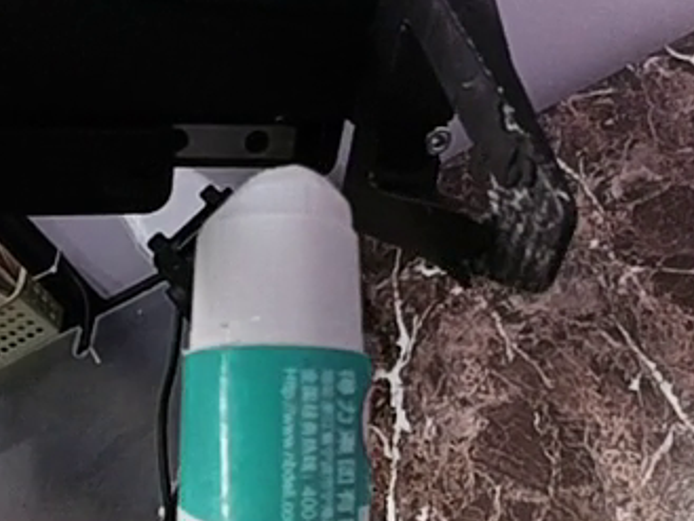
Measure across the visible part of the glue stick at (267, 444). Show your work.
Real size ≈ 2.1 cm
Edges: (182, 444), (363, 444)
Apparent size = 363 - 182 = 181 px
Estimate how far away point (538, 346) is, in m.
0.429
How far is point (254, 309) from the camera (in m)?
0.082
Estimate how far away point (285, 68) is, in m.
0.158
